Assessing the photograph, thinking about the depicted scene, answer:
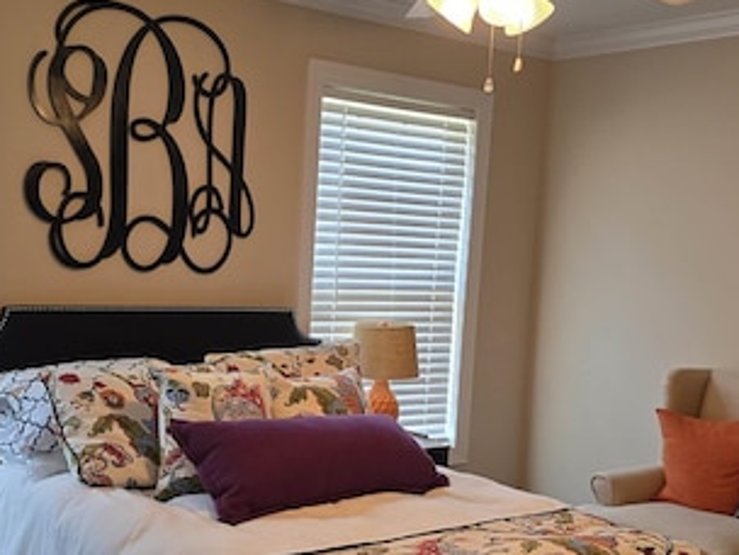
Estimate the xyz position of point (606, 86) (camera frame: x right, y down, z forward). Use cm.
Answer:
(111, -89, 505)

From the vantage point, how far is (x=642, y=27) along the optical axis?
189 inches

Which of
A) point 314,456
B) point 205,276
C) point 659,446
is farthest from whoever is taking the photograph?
point 659,446

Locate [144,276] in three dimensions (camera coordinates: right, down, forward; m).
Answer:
(-0.86, 0.00, 3.89)

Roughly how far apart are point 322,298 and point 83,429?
157 centimetres

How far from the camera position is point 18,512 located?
302 centimetres

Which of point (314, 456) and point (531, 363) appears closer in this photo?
point (314, 456)

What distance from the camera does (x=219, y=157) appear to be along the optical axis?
4.07 metres

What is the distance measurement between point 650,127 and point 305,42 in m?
1.66

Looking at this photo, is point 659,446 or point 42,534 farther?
point 659,446

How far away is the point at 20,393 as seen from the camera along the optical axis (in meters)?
3.27

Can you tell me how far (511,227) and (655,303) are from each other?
80cm

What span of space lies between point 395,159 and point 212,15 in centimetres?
109

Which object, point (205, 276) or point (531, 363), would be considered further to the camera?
point (531, 363)

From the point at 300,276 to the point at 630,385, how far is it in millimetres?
1680

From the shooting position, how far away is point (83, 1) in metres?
3.67

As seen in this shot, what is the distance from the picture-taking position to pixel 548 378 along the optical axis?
5233mm

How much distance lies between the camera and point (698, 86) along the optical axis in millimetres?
4703

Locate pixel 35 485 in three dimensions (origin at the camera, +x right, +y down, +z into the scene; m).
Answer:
(-1.03, 0.64, 3.08)

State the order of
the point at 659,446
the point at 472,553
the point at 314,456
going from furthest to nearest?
the point at 659,446
the point at 314,456
the point at 472,553

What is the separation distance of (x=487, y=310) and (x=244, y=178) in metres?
1.56

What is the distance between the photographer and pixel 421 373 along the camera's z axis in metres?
4.91

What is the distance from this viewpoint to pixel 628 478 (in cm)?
430
